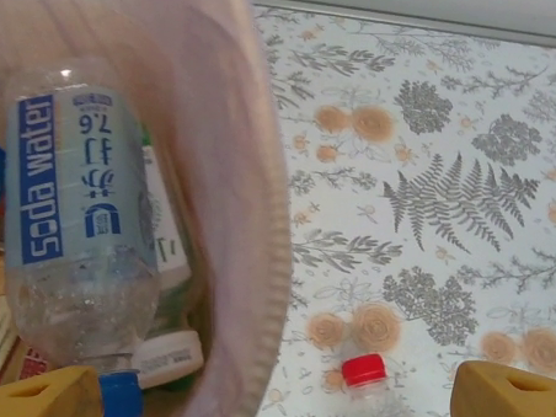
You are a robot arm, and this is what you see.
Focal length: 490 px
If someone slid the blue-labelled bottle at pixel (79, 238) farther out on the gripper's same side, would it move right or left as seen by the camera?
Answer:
left
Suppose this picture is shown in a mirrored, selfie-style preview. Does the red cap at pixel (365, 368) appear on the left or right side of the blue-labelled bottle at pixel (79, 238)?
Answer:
left
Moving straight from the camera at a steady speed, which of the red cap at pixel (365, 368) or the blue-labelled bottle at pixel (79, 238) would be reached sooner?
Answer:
the blue-labelled bottle
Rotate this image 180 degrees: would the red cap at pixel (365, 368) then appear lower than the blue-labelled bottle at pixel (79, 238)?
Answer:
no
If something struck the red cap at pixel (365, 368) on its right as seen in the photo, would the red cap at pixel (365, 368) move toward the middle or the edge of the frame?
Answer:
the middle
